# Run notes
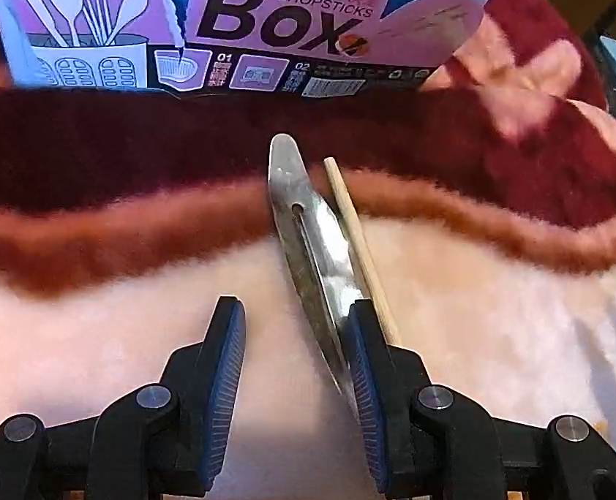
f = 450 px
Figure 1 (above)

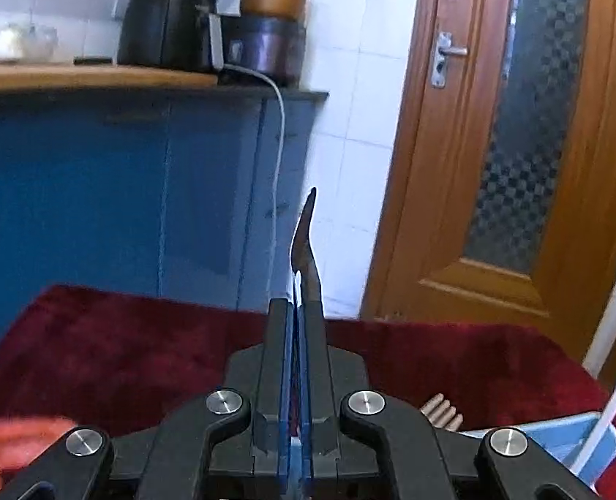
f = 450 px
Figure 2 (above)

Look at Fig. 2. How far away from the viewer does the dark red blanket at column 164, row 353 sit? roughly 37.3 cm
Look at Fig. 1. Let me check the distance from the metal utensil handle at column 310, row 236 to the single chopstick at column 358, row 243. roughly 1.7 cm
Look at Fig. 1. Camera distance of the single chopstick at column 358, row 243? roughly 14.4 cm
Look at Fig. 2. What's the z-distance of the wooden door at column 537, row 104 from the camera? roughly 123.7 cm
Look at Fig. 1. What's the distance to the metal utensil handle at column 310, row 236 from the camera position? roughly 13.8 cm
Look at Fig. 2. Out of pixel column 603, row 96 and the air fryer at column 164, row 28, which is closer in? the air fryer at column 164, row 28
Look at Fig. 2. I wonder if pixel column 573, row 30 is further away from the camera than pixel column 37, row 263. yes
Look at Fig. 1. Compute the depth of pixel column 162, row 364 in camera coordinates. roughly 11.5 cm
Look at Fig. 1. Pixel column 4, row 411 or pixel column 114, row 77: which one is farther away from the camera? pixel column 114, row 77
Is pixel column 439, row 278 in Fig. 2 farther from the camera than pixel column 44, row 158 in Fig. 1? yes
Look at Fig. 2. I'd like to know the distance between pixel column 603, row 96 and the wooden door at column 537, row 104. roughly 22.9 cm
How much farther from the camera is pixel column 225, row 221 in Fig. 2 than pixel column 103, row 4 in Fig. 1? 103.4 cm
